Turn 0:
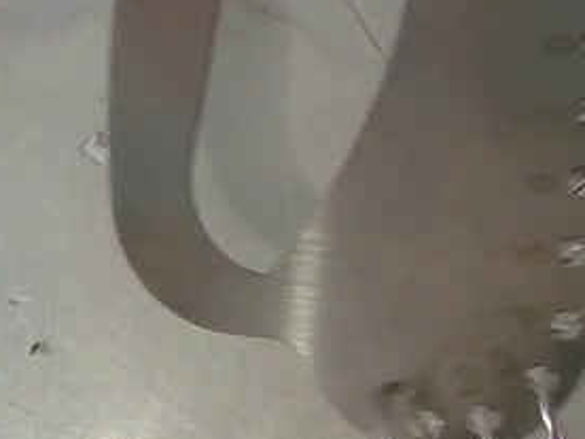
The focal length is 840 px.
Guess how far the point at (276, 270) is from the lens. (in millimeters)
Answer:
153
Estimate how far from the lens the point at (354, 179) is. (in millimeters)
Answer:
148
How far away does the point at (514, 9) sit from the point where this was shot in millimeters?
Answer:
140
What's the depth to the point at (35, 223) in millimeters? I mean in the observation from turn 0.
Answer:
165
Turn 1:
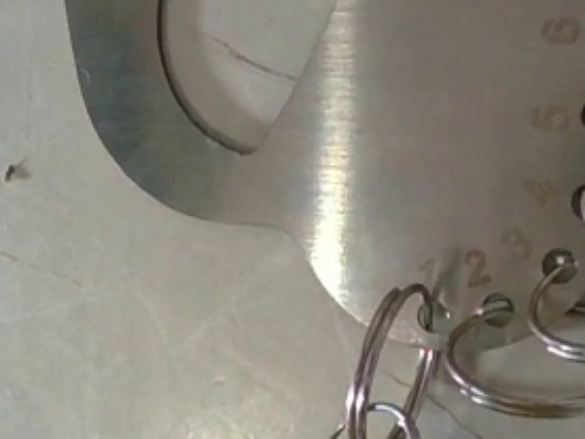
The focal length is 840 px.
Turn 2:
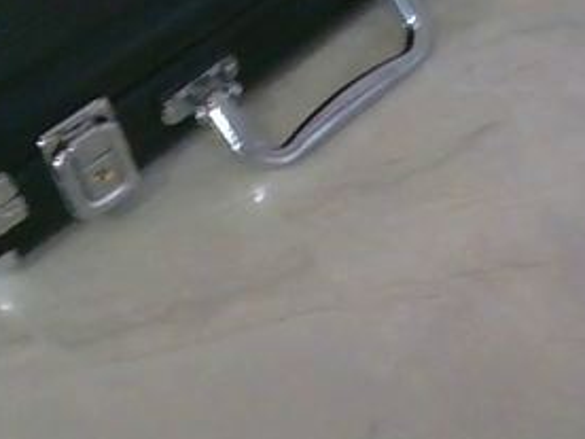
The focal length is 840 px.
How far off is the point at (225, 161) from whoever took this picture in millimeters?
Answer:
335
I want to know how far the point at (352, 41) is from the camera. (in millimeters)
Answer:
363
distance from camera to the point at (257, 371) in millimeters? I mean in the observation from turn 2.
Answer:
274
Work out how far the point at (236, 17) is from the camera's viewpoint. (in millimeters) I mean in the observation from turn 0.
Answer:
155
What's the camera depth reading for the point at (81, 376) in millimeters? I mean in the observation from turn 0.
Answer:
163
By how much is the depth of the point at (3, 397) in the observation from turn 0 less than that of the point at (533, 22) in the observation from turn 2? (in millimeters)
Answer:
204
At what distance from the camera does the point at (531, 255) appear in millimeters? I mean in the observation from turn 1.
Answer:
104
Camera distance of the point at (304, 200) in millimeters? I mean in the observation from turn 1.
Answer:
116
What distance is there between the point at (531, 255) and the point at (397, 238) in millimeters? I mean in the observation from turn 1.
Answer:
18
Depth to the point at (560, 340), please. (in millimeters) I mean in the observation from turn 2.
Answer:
270
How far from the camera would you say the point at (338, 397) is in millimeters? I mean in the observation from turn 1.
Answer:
115
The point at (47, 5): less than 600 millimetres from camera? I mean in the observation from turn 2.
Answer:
yes
